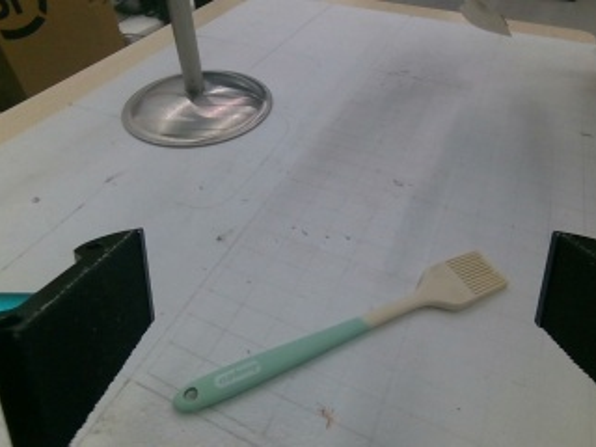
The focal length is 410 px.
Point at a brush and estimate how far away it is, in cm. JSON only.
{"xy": [338, 339], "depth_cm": 22.5}
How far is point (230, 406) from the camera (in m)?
0.202
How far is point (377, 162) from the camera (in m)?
0.343
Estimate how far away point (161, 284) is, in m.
0.255
